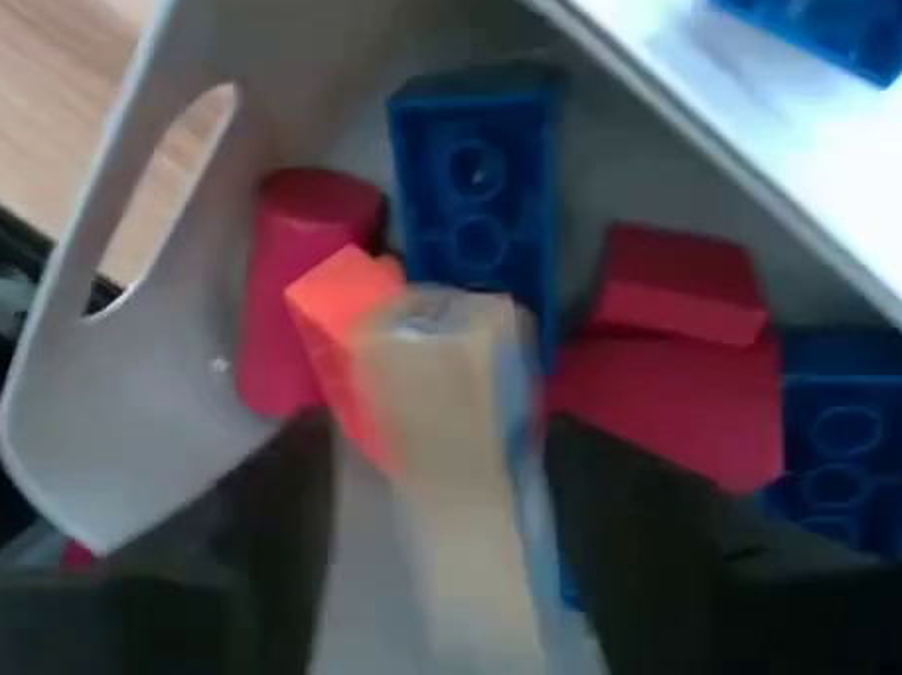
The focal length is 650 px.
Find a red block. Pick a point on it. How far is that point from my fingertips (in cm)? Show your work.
Where the fingertips would meet: pixel (448, 435), depth ≈ 10.9 cm
Red block: pixel (679, 291), depth ≈ 12.9 cm
Forward = object depth - fingertip depth = 12.9 - 10.9 = 2.0 cm
Right of the fingertips ≈ 4.9 cm
Down from the fingertips ≈ -2.5 cm
Distance = √(forward² + right² + down²) = √(2.0² + 4.9² + (-2.5)²) = 5.9 cm
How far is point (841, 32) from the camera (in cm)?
10.0
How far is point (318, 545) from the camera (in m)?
0.09
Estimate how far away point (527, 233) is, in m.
0.13
